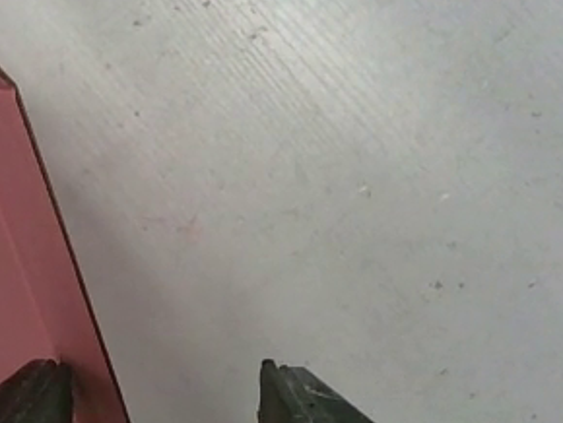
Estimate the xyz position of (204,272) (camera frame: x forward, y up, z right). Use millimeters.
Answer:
(335, -27, -34)

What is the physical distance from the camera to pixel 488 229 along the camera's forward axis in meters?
0.34

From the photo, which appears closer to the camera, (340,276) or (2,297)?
(2,297)

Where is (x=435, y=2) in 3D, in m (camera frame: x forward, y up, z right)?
(0.334, 0.087, 0.063)

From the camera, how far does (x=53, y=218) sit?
12.6 cm

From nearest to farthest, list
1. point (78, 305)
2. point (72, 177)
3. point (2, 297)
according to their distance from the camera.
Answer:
1. point (78, 305)
2. point (2, 297)
3. point (72, 177)

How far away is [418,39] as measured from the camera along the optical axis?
0.33 metres

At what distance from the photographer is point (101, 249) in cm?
33.1

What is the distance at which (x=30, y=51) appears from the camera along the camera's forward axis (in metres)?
0.32

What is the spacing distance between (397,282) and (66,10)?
7.27 inches

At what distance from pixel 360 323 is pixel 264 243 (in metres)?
0.05

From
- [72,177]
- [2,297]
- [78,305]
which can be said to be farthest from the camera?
[72,177]

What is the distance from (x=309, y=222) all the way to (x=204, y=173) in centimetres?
5.0

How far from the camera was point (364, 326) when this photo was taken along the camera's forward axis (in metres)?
0.34

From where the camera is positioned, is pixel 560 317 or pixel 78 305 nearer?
pixel 78 305

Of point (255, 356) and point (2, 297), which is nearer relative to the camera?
point (2, 297)

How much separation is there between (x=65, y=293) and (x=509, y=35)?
257mm

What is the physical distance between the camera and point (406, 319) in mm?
342

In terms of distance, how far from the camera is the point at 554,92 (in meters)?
0.34

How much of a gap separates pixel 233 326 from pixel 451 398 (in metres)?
0.10

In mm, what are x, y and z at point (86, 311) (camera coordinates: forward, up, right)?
(132, -18, -34)

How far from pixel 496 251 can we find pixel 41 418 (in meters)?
0.26

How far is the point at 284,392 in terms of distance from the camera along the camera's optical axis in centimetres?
12.0
